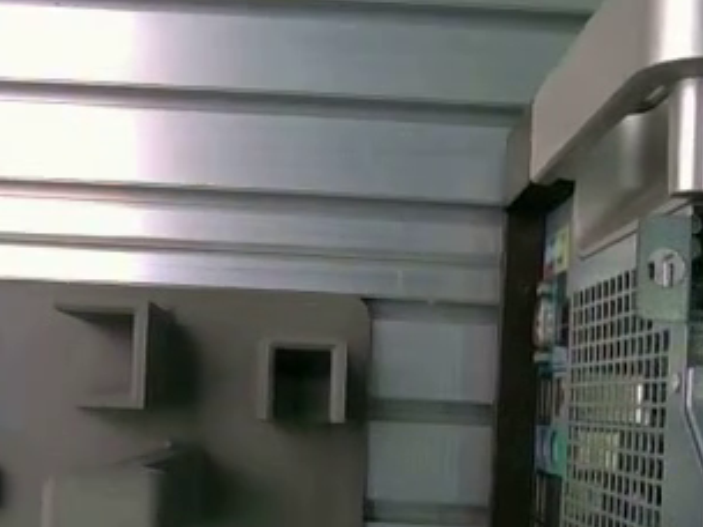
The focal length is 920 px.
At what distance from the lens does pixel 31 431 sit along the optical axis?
0.344 meters

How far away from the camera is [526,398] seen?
34.1 cm

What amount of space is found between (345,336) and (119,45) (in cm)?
14.8

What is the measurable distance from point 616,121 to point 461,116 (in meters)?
0.135

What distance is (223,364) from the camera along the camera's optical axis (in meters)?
0.352

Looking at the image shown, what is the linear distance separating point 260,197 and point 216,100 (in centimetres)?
4.3

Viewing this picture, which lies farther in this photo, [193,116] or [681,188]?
[193,116]

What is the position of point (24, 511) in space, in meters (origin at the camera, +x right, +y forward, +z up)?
(-0.126, 0.339, -0.095)

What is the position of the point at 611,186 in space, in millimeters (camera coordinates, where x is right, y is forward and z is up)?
(82, 297, 24)

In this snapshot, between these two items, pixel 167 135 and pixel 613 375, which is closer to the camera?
pixel 613 375

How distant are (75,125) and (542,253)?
0.621 feet

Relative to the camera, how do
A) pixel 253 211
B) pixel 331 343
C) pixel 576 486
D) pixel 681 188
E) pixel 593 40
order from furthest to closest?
pixel 253 211
pixel 331 343
pixel 576 486
pixel 593 40
pixel 681 188

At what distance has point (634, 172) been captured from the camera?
0.279 metres

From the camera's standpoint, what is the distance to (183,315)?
0.355m

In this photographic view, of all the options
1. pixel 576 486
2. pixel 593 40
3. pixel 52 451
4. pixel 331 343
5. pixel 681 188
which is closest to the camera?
pixel 681 188

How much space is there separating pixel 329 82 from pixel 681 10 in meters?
0.187

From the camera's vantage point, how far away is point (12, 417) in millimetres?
345

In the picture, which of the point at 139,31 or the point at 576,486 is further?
the point at 139,31

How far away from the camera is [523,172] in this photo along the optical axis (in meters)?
0.326

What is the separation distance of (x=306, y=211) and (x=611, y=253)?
5.38 inches

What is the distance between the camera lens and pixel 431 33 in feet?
1.245

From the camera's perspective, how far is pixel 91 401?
0.313 meters

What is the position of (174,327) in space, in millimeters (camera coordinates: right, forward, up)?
(-69, 354, -25)
